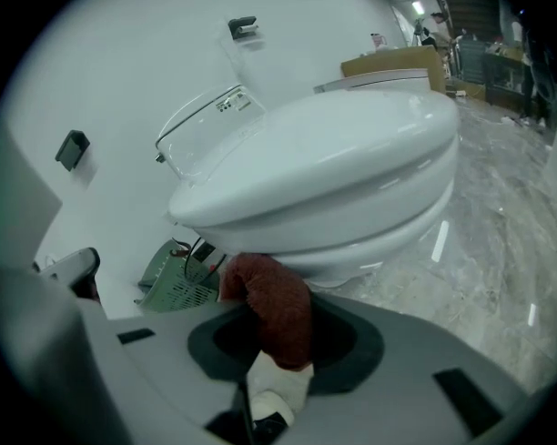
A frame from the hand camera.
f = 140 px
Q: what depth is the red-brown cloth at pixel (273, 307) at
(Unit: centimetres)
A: 7.3cm
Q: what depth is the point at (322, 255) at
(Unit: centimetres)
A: 8.7cm
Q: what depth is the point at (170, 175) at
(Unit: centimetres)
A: 62.9cm
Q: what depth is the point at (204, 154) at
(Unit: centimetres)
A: 40.4cm
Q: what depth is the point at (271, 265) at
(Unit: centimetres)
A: 9.0cm
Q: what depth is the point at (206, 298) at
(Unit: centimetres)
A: 56.5cm
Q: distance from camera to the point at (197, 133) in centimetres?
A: 37.8cm
